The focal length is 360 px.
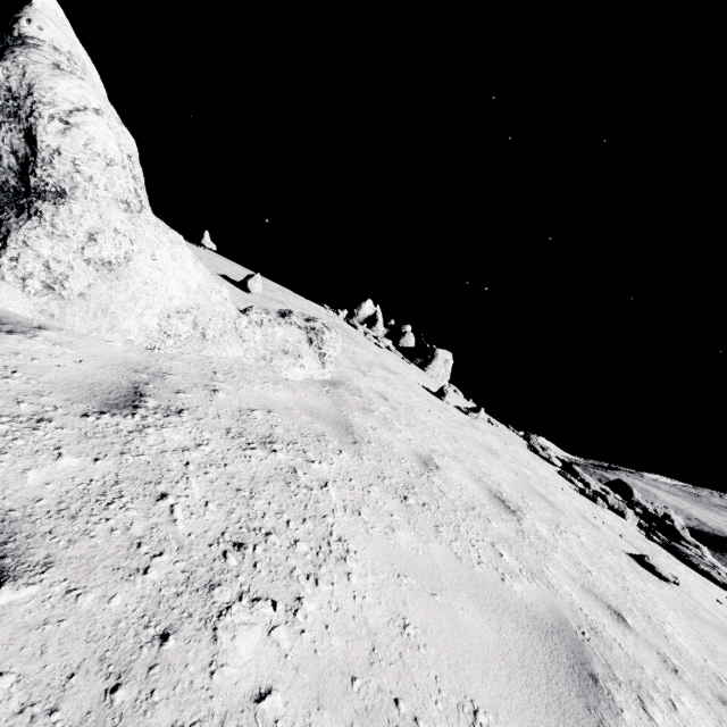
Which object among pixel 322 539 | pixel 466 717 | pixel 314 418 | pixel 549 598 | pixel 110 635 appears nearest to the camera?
pixel 110 635

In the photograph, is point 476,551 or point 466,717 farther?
point 476,551

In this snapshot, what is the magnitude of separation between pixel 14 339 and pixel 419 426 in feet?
16.7

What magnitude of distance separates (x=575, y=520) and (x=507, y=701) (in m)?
5.11

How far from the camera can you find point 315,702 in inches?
46.9

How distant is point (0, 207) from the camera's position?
9.20ft

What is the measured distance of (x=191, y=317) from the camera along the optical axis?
3779 mm

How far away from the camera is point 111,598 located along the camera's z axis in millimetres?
1193

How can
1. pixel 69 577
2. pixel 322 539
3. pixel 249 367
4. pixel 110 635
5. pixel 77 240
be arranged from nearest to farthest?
pixel 110 635
pixel 69 577
pixel 322 539
pixel 77 240
pixel 249 367

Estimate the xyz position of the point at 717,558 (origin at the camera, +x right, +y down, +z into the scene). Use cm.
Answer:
(7319, 4030, 7519)

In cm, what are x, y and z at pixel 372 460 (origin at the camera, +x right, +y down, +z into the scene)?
(8, 94, 354)

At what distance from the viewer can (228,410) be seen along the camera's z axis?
2.97 m

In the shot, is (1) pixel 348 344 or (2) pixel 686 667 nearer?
(2) pixel 686 667

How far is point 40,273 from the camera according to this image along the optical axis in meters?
2.78

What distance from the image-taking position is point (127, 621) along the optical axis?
1.15 meters

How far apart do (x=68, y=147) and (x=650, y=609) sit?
21.8 feet

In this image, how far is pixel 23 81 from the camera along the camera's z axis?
2.71m

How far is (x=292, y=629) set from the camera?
1397 millimetres

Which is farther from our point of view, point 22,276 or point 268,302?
point 268,302

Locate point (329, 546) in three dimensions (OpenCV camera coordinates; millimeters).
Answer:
(-181, 994, 1969)

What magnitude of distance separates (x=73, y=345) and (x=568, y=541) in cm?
543

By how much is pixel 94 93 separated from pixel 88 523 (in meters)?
3.47

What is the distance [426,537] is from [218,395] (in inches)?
80.3
